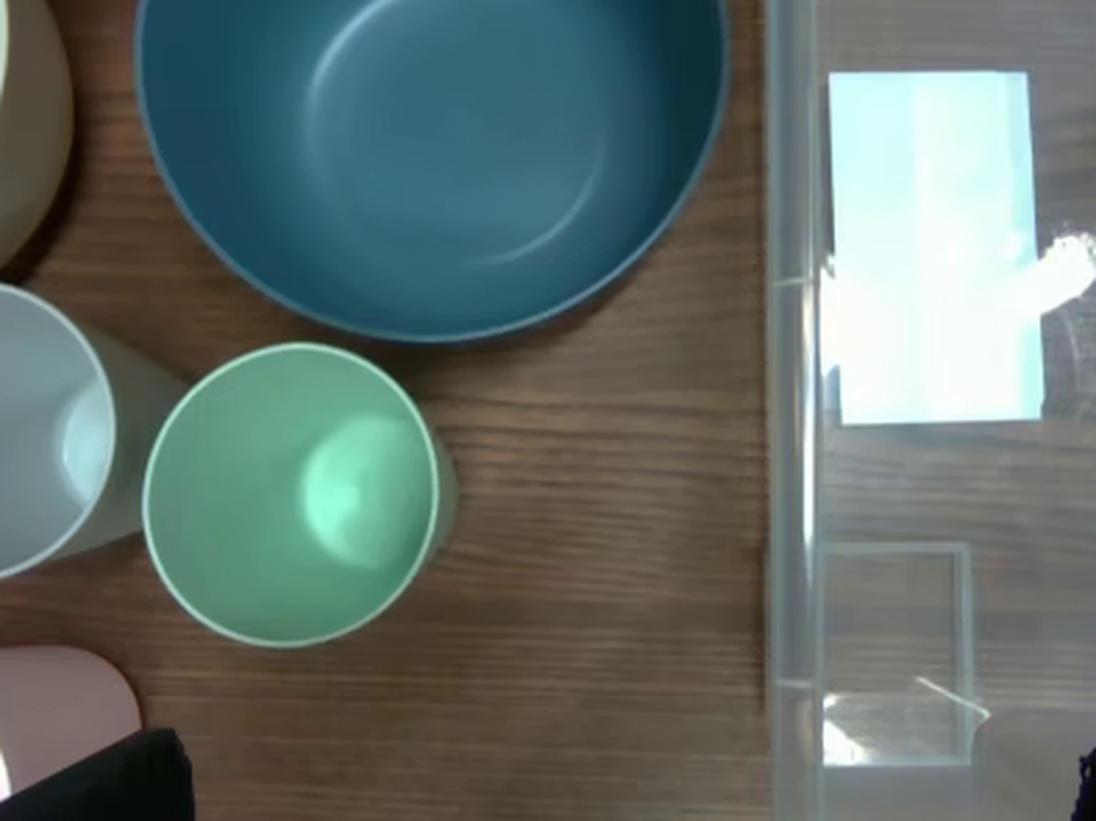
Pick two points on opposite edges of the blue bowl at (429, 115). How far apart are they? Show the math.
Actual size ≈ 15.7 cm
Edge pixels: (154, 147), (707, 147)
Apparent size = 707 - 154 = 553 px
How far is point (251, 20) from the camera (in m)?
0.286
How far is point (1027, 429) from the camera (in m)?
0.313
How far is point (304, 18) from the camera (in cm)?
30.1
